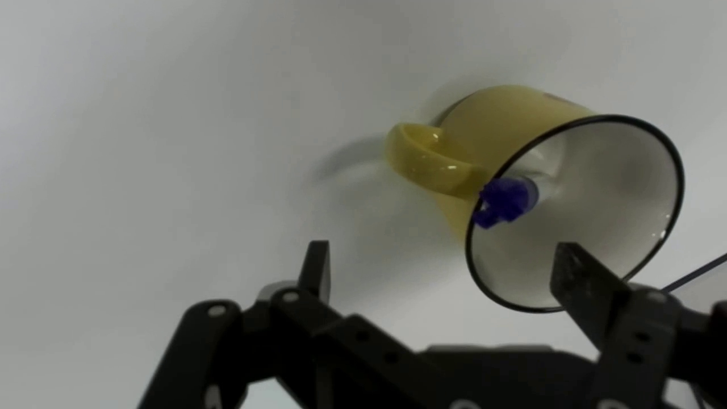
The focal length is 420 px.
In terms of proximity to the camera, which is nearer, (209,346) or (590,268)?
(209,346)

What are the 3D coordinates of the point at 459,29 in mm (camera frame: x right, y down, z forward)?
(49, -92, 217)

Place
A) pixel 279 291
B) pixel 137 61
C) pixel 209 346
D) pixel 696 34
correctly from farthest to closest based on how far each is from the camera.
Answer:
pixel 696 34
pixel 137 61
pixel 279 291
pixel 209 346

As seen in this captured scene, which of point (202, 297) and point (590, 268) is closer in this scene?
point (590, 268)

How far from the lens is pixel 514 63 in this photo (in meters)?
0.230

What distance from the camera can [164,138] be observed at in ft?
0.725

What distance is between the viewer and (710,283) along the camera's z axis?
0.324 meters

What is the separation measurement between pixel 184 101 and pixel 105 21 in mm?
46

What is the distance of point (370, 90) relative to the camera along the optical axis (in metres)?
0.225

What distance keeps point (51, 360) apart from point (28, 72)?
0.633 feet

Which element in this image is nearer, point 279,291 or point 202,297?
point 279,291

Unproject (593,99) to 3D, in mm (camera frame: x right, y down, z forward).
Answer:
(135, -63, 248)

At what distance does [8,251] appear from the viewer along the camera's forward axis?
23.8cm

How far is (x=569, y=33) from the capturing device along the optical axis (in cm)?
22.6

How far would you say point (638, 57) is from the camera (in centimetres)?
23.9

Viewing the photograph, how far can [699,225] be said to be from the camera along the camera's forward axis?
307 millimetres

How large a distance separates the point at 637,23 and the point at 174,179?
270 mm

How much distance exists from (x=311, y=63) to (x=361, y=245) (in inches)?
4.62

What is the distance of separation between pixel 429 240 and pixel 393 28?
135 mm

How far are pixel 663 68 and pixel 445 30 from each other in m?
0.137

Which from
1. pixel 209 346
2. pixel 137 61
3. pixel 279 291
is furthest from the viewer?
pixel 137 61

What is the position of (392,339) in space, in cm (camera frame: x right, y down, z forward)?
(0.6, 2.9, 9.1)

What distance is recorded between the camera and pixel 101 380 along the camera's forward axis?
294 millimetres
